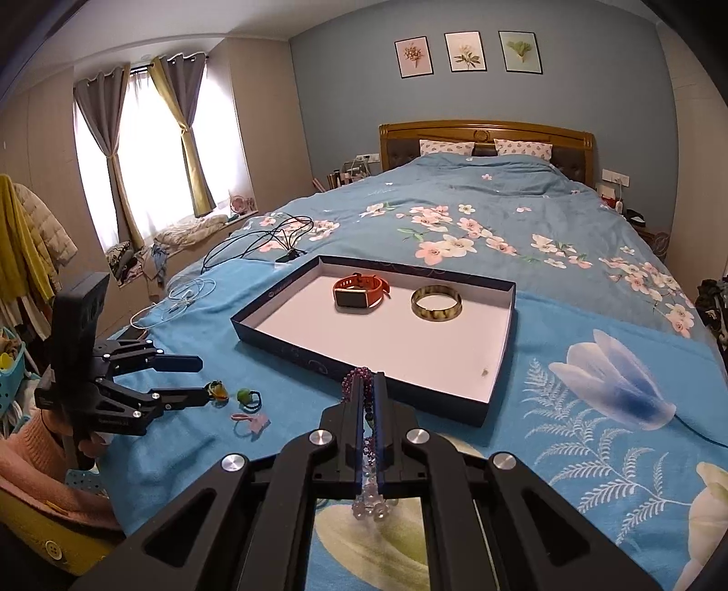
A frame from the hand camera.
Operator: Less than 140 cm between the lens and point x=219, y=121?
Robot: No.
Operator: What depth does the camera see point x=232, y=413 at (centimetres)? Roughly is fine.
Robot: Around 24 cm.
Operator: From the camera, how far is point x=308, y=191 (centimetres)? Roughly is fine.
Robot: Somewhere near 286 cm.
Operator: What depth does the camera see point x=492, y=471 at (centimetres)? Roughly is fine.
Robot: Approximately 6 cm.
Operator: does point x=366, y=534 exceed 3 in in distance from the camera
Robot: Yes.
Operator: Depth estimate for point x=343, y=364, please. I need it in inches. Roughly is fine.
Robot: Depth: 9 in.
